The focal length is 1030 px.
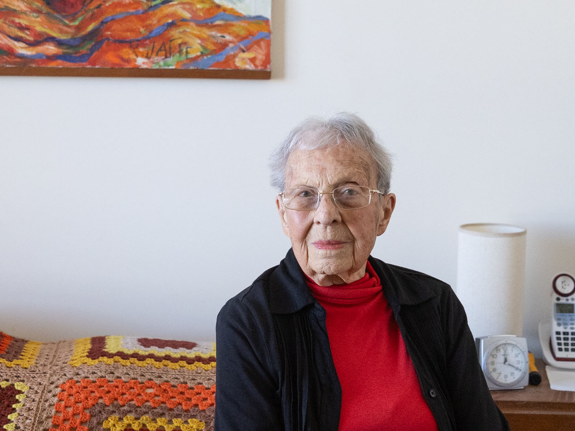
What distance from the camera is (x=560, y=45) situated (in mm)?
2661

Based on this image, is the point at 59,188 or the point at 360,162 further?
the point at 59,188

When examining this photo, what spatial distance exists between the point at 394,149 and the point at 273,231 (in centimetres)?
37

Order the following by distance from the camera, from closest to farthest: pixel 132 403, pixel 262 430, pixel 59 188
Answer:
1. pixel 262 430
2. pixel 132 403
3. pixel 59 188

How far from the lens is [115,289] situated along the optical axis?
8.72 feet

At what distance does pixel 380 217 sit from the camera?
1857 mm

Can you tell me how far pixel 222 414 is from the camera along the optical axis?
1.71 meters

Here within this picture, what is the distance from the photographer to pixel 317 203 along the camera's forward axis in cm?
178

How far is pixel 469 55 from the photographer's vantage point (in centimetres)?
264

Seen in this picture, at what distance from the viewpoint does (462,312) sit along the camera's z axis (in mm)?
1907

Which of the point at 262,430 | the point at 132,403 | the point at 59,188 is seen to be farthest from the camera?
the point at 59,188

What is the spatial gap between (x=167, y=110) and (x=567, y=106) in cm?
102

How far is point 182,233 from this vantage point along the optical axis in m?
2.65

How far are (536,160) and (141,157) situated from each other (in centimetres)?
101

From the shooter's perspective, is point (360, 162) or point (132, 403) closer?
point (360, 162)

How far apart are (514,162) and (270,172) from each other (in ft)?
2.50

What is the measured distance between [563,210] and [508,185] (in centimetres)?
16

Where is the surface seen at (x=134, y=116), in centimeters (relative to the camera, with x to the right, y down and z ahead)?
(-39, -25, 259)

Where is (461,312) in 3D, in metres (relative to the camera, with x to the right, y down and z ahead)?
(0.32, 0.18, 1.92)

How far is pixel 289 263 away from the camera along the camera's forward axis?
1.83 m

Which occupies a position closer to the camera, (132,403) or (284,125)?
(132,403)

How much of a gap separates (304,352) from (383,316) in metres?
0.19

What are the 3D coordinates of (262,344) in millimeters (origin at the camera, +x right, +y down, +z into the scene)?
(-42, 213, 1711)
